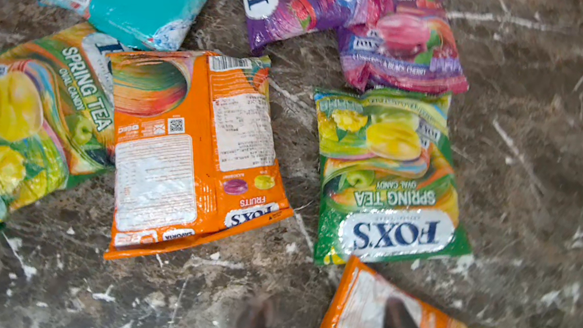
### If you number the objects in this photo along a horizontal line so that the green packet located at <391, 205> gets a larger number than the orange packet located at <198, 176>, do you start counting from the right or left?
Left.

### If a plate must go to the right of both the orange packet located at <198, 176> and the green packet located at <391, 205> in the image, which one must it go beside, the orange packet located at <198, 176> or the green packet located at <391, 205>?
The green packet.

